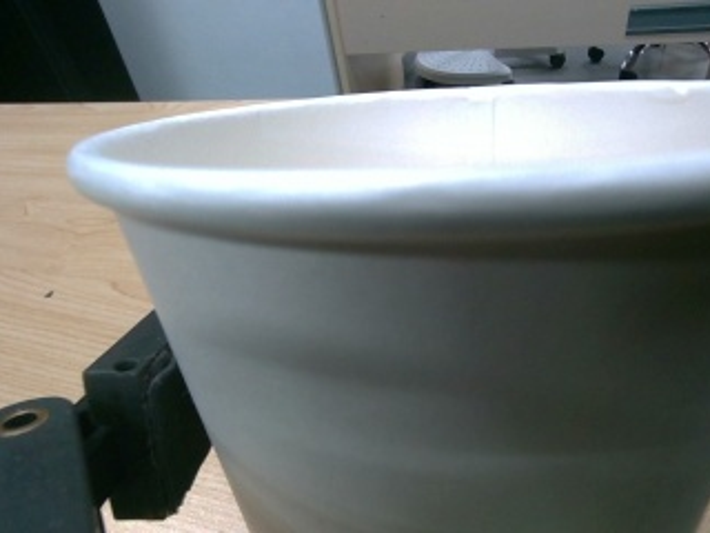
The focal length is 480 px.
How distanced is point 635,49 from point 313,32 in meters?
1.196

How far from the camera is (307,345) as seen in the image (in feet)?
0.150

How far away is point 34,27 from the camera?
132.2 centimetres

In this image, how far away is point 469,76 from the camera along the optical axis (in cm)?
175.6

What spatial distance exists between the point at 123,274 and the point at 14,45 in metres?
1.471

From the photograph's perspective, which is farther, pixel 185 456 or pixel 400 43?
pixel 400 43

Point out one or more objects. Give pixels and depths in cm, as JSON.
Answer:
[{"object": "cup", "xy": [480, 323], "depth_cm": 4.0}]

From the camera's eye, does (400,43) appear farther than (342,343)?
Yes

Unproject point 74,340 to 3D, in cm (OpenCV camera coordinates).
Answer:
(-12.2, 3.3, 22.1)

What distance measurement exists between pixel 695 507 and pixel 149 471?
2.98 inches

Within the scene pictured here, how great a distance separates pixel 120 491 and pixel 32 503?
21 millimetres

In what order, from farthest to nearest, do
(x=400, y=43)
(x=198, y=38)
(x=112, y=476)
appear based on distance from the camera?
1. (x=198, y=38)
2. (x=400, y=43)
3. (x=112, y=476)

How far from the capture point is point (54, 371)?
8.18 inches

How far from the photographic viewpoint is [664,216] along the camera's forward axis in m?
0.034

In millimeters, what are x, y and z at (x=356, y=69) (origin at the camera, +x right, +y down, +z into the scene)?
(6, -633, 1555)

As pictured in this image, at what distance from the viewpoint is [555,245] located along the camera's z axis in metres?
0.036

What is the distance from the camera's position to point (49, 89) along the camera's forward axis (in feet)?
4.657

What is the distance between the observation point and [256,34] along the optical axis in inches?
58.59
